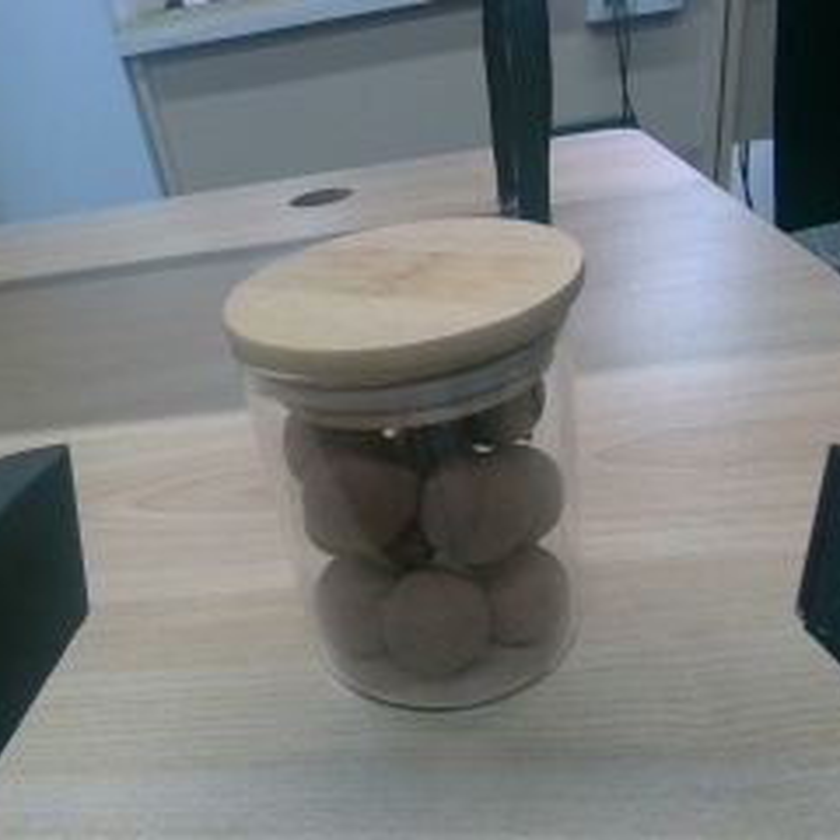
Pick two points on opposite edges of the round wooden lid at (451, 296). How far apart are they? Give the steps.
True span ≈ 6.3 cm
Endpoints: (229, 328), (579, 278)
Span in pixels = √((579 − 229)² + (328 − 278)²) = 354 px
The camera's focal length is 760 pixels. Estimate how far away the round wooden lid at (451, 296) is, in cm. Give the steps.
Distance = focal length × true span / span in pixels = 760 × 6.3 / 354 = 13.5 cm
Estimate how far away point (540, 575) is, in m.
0.150
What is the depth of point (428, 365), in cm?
12.4
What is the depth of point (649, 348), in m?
0.280
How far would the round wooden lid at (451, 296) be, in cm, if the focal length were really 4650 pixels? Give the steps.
Distance = focal length × true span / span in pixels = 4650 × 6.3 / 354 = 82.8 cm
